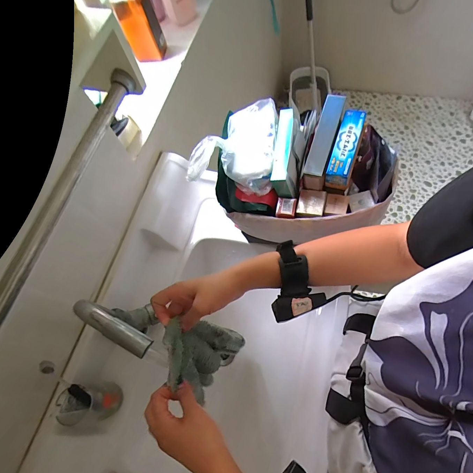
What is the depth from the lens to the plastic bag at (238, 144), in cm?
42.6
